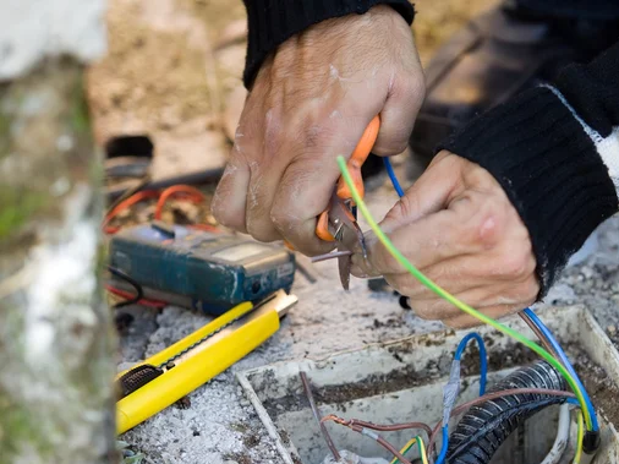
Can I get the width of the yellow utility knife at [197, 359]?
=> 26 mm
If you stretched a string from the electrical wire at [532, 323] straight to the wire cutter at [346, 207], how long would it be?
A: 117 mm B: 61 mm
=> A
